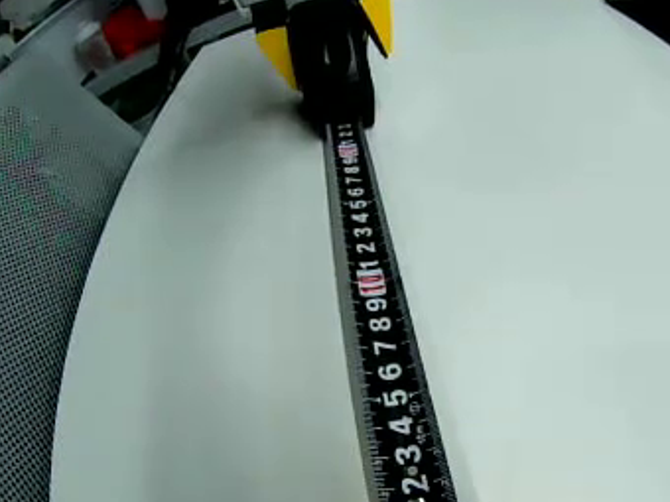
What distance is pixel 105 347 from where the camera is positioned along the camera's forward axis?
0.656 ft

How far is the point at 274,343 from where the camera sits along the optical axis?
173 mm

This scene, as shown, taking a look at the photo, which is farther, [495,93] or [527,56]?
[527,56]

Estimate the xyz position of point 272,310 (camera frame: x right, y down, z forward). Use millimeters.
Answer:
(-28, 26, 185)

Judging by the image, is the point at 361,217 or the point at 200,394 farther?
the point at 361,217

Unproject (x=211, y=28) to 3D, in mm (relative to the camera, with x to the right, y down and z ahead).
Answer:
(-362, -604, 989)

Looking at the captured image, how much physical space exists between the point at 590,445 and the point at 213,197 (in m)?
0.242

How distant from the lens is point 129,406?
171 millimetres

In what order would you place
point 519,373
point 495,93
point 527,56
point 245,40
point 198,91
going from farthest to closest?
point 245,40
point 198,91
point 527,56
point 495,93
point 519,373

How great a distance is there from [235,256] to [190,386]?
0.072m

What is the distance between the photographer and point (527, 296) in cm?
15.7

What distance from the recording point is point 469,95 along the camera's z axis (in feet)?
0.887

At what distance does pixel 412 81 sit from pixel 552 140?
0.124m

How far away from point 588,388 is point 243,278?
16.2cm

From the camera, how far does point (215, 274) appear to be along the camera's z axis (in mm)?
211

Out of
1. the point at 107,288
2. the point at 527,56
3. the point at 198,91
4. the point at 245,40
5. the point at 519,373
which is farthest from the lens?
the point at 245,40

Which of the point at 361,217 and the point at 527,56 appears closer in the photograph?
the point at 361,217

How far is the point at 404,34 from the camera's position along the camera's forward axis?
0.381m

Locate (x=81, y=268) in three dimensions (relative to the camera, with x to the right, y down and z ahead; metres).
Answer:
(-0.198, 0.006, 0.281)

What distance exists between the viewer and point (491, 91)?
270mm

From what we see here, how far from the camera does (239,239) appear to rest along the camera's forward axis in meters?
0.224

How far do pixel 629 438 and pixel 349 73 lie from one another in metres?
0.244
